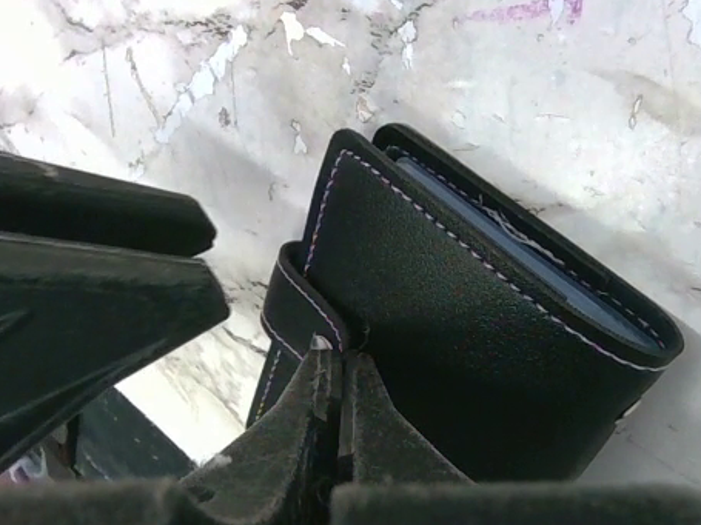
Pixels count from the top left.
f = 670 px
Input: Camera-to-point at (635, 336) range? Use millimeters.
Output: 112 millimetres
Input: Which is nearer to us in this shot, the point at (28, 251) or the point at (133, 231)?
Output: The point at (28, 251)
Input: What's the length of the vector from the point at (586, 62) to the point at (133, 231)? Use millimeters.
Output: 97 millimetres
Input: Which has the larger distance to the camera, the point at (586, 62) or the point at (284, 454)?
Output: The point at (586, 62)
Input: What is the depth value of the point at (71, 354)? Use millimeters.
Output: 126 millimetres
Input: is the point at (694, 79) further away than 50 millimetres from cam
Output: Yes
